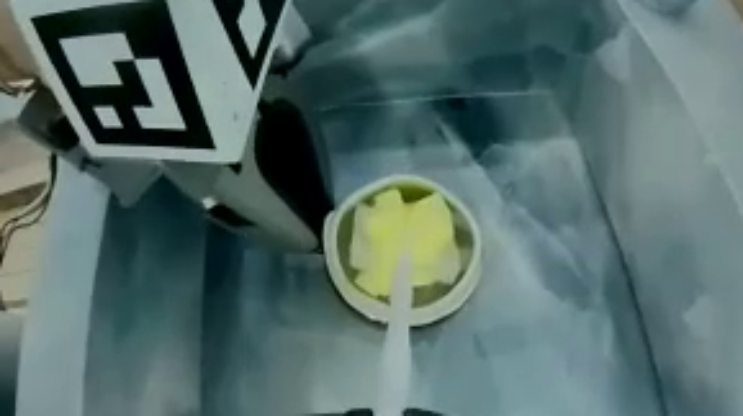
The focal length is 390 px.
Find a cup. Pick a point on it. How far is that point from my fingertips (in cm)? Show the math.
Where the fingertips would meet: pixel (369, 401), depth ≈ 10.7 cm
Cup: pixel (456, 294), depth ≈ 21.8 cm
Forward = object depth - fingertip depth = 21.8 - 10.7 = 11.1 cm
Right of the fingertips ≈ 4.3 cm
Down from the fingertips ≈ -1.0 cm
Distance = √(forward² + right² + down²) = √(11.1² + 4.3² + (-1.0)²) = 11.9 cm
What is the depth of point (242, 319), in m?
0.275
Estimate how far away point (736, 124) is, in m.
0.187
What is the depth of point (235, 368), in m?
0.259
